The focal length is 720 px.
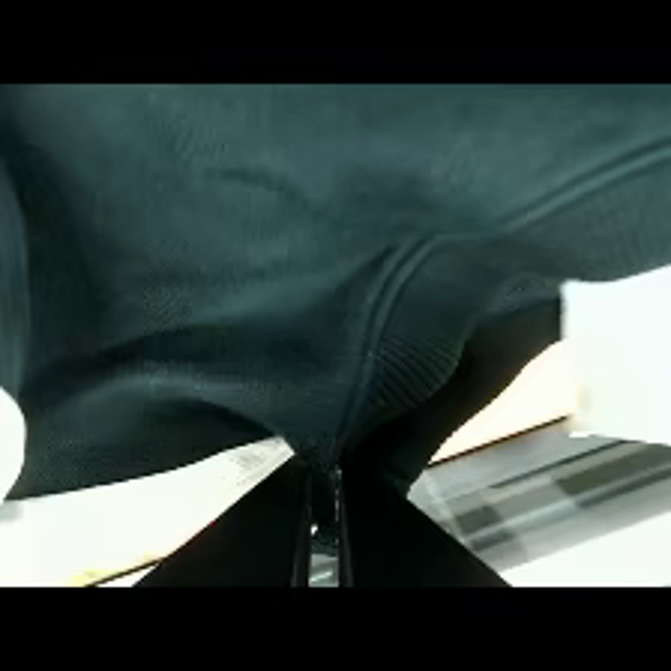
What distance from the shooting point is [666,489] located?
230 millimetres

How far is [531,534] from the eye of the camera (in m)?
0.233

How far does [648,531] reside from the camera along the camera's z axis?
23.4cm

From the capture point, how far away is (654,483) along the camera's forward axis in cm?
22.9

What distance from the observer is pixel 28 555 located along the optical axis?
206mm

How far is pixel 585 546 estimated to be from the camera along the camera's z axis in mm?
235

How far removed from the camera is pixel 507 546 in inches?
9.18

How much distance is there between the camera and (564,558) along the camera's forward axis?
23.5cm

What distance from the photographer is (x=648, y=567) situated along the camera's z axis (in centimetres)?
23.7
